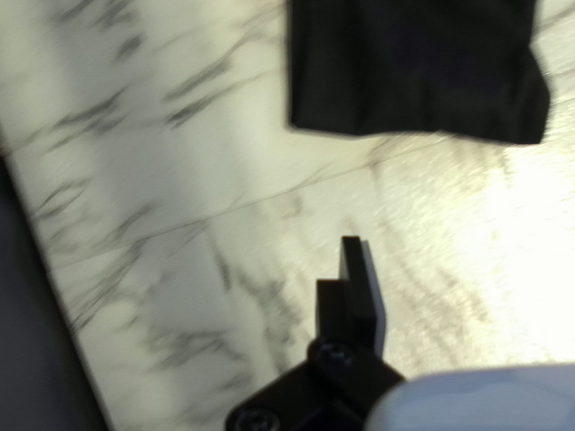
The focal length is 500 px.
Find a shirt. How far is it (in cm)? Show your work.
Position in the image: (417, 69)
Edge pixels: (289, 72), (541, 72)
Size in the image = 541 − 289 = 252 px
Physical size ≈ 22.7 cm
Depth = focal length × physical size ÷ size in the image = 500 × 22.7 ÷ 252 = 45.0 cm
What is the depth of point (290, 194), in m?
0.50
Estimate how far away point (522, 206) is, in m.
0.51
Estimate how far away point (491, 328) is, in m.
0.53
